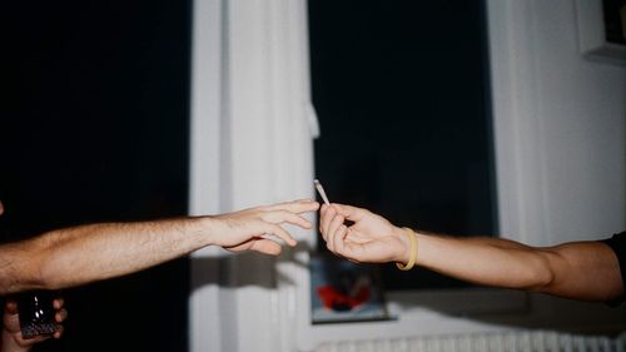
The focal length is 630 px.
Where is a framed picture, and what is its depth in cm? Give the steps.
Pixel: (344, 291)
Opposite edges: (311, 274), (388, 315)
Span in pixels = sqrt((388 - 311)**2 + (315 - 274)**2) = 87 px
True span ~ 20.5 cm
Depth = focal length * true span / span in pixels = 630 * 20.5 / 87 = 148.4 cm
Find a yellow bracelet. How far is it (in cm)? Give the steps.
Pixel: (412, 251)
Opposite edges: (407, 269), (413, 231)
Span in pixels = sqrt((413 - 407)**2 + (269 - 231)**2) = 38 px
True span ~ 6.3 cm
Depth = focal length * true span / span in pixels = 630 * 6.3 / 38 = 104.4 cm
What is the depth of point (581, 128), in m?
1.694
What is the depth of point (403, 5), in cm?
184.1
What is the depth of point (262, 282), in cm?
131.2
